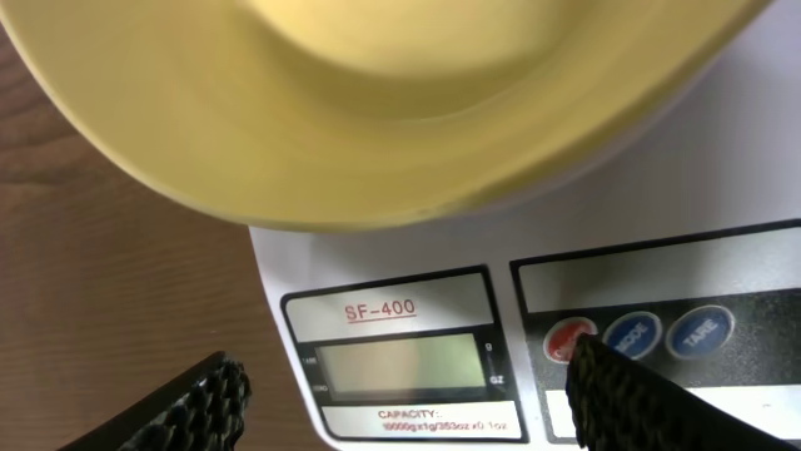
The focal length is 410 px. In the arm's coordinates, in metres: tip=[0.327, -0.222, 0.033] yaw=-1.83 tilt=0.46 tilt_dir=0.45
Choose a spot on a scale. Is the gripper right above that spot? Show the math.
Scale: pixel (374, 256)
Going straight down, the gripper lands at: (426, 335)
Offset right in the image ≈ -0.014 m
Offset up in the image ≈ 0.023 m
Image right, in the arm's axes = (cos(yaw), sin(yaw)) = (cos(-1.83), sin(-1.83)) = (-0.256, -0.967)
Image up, in the arm's axes = (-sin(yaw), cos(yaw)) = (0.967, -0.256)
Move = offset right × image right + offset up × image up = -0.014 × (-0.256, -0.967) + 0.023 × (0.967, -0.256) = (0.026, 0.008) m
Goal = tip + move = (0.327, -0.222) + (0.026, 0.008) = (0.353, -0.214) m
Distance to move = √(0.026² + 0.008²) = 0.027 m
Lined up (within 0.02 m)? 0.027 ≥ 0.02, so no
